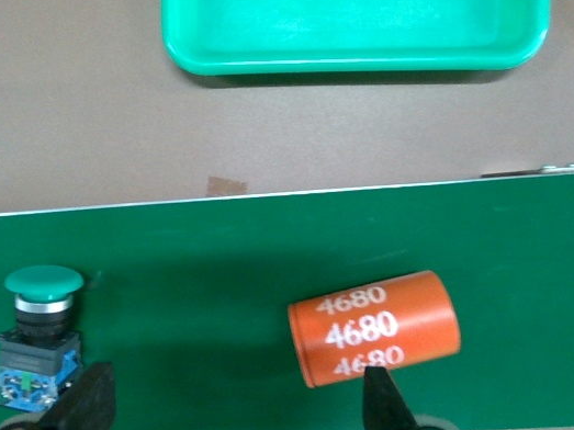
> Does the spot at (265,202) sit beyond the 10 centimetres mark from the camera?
Yes
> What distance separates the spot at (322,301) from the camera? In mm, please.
~233 millimetres
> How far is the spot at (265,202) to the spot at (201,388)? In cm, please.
~11.8 centimetres
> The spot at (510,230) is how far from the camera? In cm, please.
~24.5 centimetres
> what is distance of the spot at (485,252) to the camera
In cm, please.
~24.6 centimetres
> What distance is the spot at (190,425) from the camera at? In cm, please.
~25.1 centimetres
